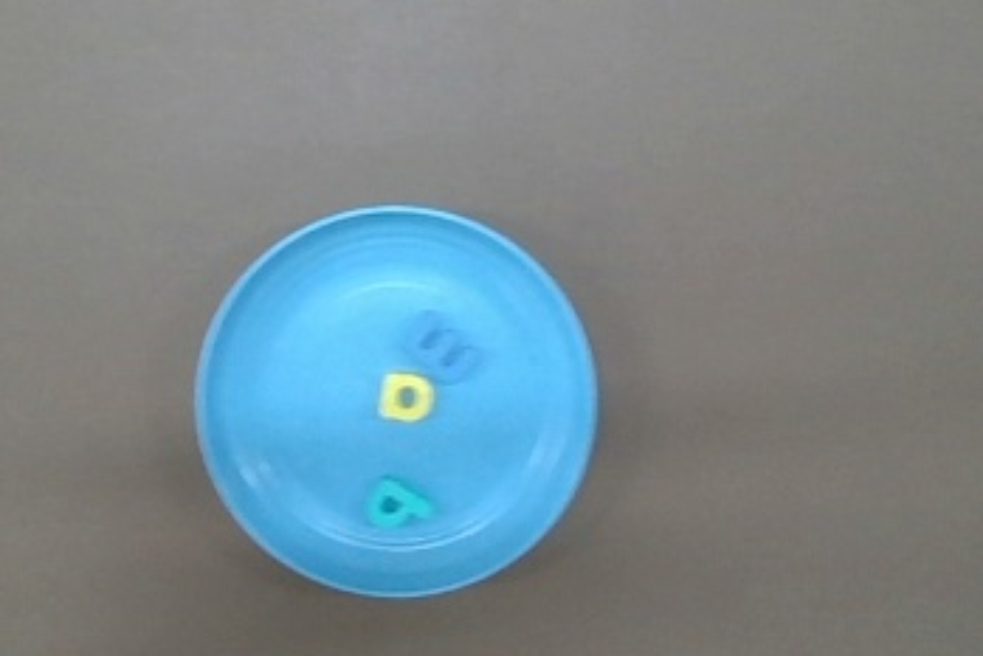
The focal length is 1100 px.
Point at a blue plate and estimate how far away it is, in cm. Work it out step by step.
Position in the image: (398, 373)
Opposite edges: (198, 401), (595, 401)
Size in pixels = 595 - 198 = 397 px
Actual size ≈ 19.7 cm
Depth = focal length · actual size / size in pixels = 1100 · 19.7 / 397 = 54.6 cm
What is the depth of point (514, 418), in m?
0.561
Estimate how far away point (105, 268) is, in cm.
56.2
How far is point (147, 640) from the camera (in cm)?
57.9
